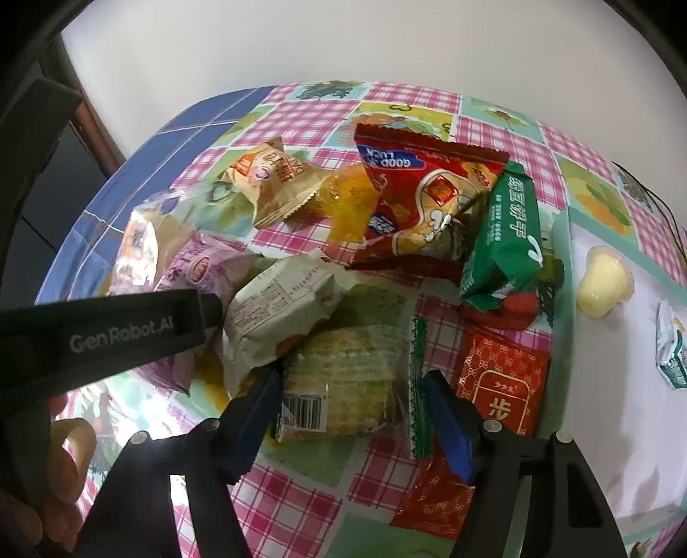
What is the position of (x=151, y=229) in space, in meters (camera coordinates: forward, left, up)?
(0.136, 0.132, 0.049)

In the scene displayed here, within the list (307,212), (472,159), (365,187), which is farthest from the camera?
(307,212)

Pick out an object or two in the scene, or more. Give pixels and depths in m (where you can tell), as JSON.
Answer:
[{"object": "green biscuit packet", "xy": [502, 240], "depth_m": 0.088}, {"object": "clear cracker packet", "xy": [343, 386]}, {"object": "pale jelly cup", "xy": [601, 283]}, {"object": "red bag", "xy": [429, 193], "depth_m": 0.096}]

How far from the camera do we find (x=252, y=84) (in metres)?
0.36

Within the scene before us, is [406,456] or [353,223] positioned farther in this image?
[353,223]

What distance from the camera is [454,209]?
0.306 feet

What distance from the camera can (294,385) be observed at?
11.5 centimetres

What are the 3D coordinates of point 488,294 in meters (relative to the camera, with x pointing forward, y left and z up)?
(0.117, -0.069, 0.004)

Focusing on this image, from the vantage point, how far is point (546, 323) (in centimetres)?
13.4

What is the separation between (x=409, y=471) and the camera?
10.9 cm

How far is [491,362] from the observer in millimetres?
119

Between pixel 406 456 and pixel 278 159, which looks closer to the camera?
pixel 406 456

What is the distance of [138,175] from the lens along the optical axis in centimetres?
27.9

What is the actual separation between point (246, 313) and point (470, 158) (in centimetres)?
13.0

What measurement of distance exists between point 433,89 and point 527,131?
0.14 meters

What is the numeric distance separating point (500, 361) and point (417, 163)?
0.10 meters

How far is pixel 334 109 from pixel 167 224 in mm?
245

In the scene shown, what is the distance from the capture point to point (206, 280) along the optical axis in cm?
13.1
